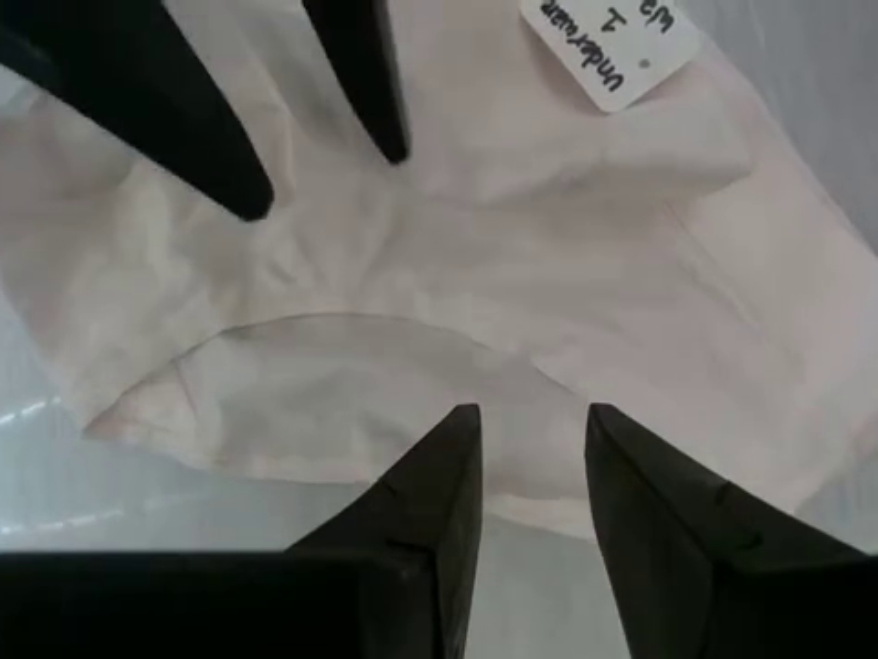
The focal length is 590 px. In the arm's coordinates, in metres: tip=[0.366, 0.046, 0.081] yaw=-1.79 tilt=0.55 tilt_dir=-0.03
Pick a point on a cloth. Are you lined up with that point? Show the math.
Cloth: at (615, 259)
Where the gripper would land: (537, 435)
Offset right in the image: about 0.025 m
Offset up in the image: about 0.056 m
Image right, in the arm's axes = (cos(yaw), sin(yaw)) = (cos(-1.79), sin(-1.79)) = (-0.217, -0.976)
Image up, in the arm's axes = (-sin(yaw), cos(yaw)) = (0.976, -0.217)
Move = offset right * image right + offset up * image up = 0.025 * (-0.217, -0.976) + 0.056 * (0.976, -0.217) = (0.049, -0.037) m
Target = tip + move = (0.366, 0.046) + (0.049, -0.037) = (0.415, 0.009) m
Length of the move = sqrt(0.049^2 + (-0.037)^2) = 0.061 m
Lined up (within 0.02 m)? 0.061 >= 0.02, so no
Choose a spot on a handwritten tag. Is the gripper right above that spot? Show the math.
Handwritten tag: at (624, 43)
Where the gripper would land: (537, 435)
Offset right in the image: about 0.027 m
Offset up in the image: about 0.114 m
Image right, in the arm's axes = (cos(yaw), sin(yaw)) = (cos(-1.79), sin(-1.79)) = (-0.217, -0.976)
Image up, in the arm's axes = (-sin(yaw), cos(yaw)) = (0.976, -0.217)
Move = offset right * image right + offset up * image up = 0.027 * (-0.217, -0.976) + 0.114 * (0.976, -0.217) = (0.105, -0.051) m
Target = tip + move = (0.366, 0.046) + (0.105, -0.051) = (0.471, -0.005) m
Length of the move = sqrt(0.105^2 + (-0.051)^2) = 0.117 m
Lined up (within 0.02 m)? 0.117 >= 0.02, so no
